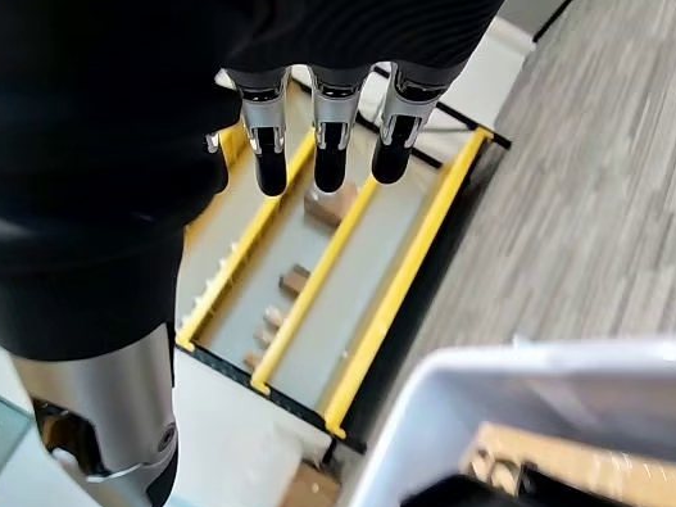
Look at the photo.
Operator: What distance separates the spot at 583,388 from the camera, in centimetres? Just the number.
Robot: 21.0
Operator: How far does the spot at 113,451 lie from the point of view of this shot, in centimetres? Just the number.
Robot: 7.5
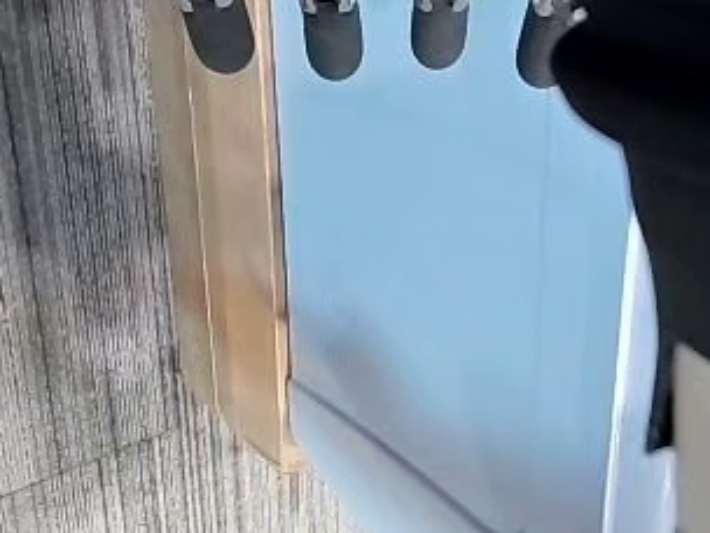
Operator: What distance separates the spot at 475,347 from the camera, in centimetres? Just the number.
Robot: 35.0
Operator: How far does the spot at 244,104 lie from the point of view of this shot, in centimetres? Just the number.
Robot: 51.6
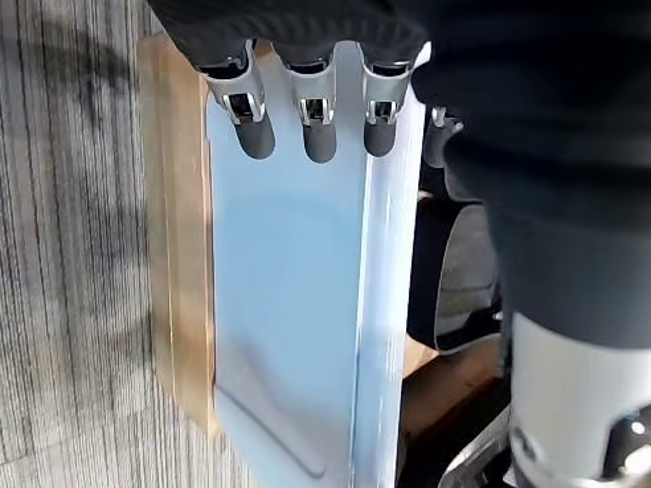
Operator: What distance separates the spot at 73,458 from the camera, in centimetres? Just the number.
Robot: 67.6
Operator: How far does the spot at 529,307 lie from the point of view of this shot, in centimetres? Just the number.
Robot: 6.4
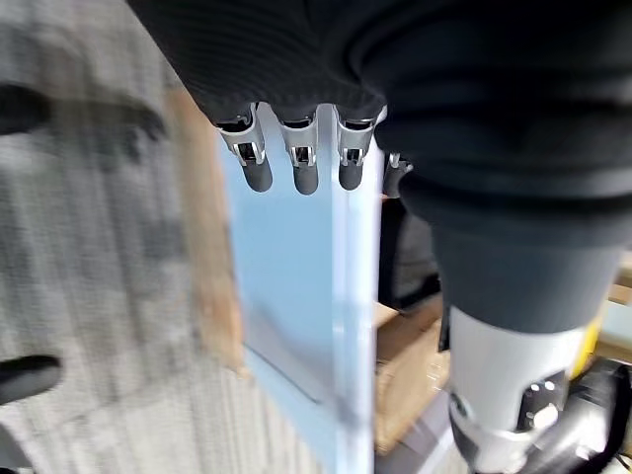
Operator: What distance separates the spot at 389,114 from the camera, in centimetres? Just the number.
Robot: 6.4
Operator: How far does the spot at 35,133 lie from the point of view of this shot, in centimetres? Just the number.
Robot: 49.9
